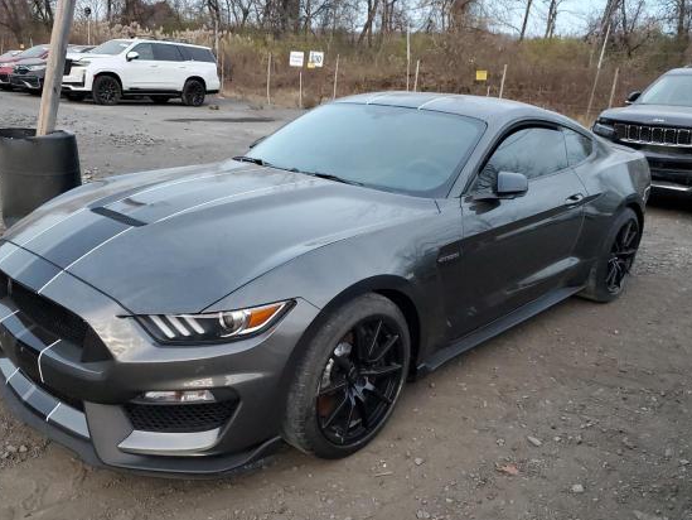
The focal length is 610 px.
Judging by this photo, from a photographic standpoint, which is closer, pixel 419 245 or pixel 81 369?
pixel 81 369

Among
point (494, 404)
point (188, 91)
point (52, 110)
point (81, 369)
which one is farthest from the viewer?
point (188, 91)

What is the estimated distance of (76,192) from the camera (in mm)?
3343

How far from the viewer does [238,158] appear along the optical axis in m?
3.95

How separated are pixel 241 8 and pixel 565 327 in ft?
136

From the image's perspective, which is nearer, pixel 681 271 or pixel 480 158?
pixel 480 158

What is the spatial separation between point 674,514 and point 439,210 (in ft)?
5.49

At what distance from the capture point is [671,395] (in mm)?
3543

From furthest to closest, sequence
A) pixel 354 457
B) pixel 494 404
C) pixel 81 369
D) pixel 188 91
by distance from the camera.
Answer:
pixel 188 91 > pixel 494 404 > pixel 354 457 > pixel 81 369

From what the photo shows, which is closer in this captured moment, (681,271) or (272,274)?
(272,274)

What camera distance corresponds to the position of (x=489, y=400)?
3333 mm

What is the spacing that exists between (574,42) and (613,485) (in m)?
27.0

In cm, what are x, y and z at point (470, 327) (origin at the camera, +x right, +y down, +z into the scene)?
(69, 37, 338)

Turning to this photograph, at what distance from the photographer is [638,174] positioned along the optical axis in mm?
4972

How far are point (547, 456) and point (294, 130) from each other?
248cm

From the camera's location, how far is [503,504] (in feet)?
8.37

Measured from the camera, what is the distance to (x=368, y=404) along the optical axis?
9.24 feet

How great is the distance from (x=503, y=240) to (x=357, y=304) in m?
1.21

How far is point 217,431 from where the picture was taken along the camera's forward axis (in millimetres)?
2253

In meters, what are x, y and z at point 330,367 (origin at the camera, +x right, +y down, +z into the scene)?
(-0.06, 0.45, 2.56)

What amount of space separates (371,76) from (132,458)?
2515 cm

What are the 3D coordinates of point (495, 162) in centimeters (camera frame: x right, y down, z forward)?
(84, -55, 349)

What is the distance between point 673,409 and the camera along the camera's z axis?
3.40 metres
